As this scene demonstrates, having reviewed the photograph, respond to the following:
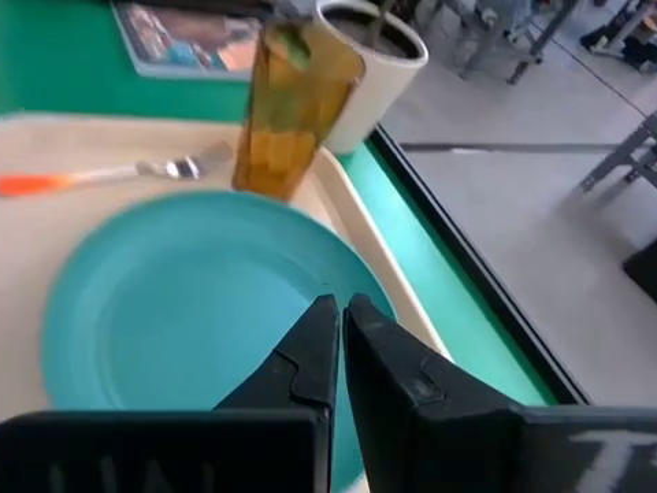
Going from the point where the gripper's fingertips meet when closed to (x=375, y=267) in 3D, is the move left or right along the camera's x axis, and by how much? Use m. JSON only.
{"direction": "right", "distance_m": 0.038}

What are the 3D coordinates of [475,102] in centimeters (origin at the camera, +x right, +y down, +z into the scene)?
(93.9, -92.4, 289.4)

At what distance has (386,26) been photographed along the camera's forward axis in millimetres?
502

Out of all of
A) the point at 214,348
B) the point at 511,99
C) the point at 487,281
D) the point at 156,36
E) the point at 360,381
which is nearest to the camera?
the point at 360,381

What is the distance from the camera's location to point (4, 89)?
403 millimetres

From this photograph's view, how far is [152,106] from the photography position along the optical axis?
1.529 feet

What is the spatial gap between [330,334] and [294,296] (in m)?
0.285

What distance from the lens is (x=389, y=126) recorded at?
7.573ft

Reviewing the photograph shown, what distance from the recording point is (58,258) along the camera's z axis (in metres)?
0.318

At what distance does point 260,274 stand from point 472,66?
3.239 metres

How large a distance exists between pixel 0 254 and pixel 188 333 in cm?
14.5

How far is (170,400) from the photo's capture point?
27.5cm

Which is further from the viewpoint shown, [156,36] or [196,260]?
[156,36]

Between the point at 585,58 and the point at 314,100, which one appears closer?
the point at 314,100

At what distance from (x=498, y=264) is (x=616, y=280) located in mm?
692

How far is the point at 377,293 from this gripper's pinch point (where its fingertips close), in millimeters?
260

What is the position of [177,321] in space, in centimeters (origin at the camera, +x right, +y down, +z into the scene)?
(-10.8, 5.3, 31.4)

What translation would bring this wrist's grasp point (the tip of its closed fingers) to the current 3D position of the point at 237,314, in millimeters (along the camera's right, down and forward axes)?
(-74, 34, 226)

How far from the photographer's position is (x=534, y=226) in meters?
2.190

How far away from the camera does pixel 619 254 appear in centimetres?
231.2

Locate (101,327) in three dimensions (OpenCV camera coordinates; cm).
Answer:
(-14.6, 5.3, 28.0)

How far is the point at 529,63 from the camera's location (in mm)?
3447

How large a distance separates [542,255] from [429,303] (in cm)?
184.2

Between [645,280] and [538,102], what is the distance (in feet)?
5.466

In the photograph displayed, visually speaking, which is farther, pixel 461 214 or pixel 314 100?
pixel 461 214

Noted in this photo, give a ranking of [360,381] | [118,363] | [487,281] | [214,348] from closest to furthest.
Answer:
1. [360,381]
2. [118,363]
3. [214,348]
4. [487,281]

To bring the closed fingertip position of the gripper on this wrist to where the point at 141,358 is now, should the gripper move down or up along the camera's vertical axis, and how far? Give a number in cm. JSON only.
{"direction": "down", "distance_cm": 5.5}
